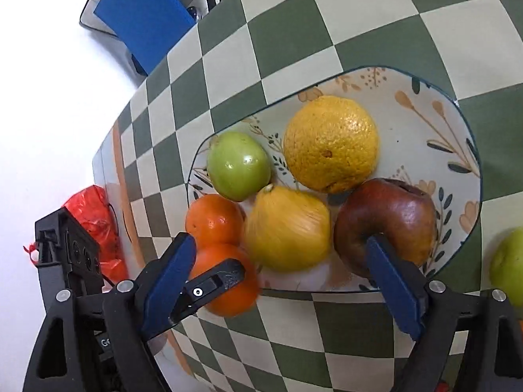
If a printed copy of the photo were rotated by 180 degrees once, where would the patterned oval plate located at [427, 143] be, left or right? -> Left
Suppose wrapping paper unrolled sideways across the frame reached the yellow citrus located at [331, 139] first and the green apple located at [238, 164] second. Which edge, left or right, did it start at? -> Right
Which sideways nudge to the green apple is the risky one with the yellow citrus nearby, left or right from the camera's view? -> Right
